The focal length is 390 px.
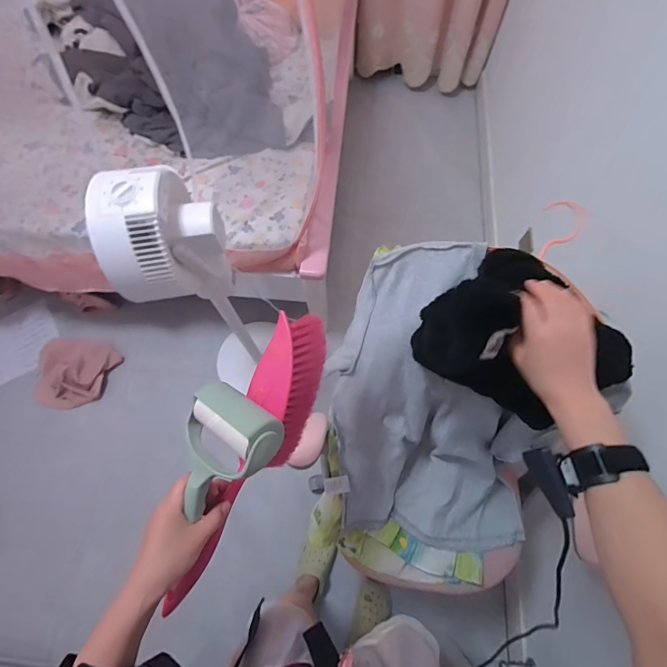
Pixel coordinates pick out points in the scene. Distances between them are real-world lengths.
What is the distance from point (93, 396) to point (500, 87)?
203.5cm

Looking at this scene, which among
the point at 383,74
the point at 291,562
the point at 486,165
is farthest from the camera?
the point at 383,74

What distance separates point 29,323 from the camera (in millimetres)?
1589

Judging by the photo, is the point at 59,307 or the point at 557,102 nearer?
the point at 557,102

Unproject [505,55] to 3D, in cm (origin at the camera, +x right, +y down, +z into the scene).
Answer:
(70.8, -113.8, 159.6)

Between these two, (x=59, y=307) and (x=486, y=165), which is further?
(x=486, y=165)

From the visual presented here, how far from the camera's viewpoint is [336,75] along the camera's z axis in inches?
50.66

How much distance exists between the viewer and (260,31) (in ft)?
4.080

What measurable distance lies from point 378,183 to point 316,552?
1.573 meters

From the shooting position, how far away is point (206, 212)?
0.718 meters

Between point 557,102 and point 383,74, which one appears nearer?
point 557,102

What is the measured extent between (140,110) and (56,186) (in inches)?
13.13

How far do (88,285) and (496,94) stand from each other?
1772mm

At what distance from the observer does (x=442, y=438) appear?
68.0 centimetres

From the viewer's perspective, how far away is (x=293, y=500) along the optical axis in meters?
1.272

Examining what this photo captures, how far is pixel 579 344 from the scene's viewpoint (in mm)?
409

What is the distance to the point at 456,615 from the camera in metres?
1.165

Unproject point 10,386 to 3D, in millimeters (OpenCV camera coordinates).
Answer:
(-1265, 209, 1542)

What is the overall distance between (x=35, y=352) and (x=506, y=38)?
2.273 metres

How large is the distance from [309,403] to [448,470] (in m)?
0.383

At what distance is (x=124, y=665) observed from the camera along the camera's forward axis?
366 mm

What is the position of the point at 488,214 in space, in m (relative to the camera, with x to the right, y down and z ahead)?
(0.649, -0.494, 1.620)

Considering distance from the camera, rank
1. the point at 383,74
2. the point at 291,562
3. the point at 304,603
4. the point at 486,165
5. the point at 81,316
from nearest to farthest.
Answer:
the point at 304,603, the point at 291,562, the point at 81,316, the point at 486,165, the point at 383,74
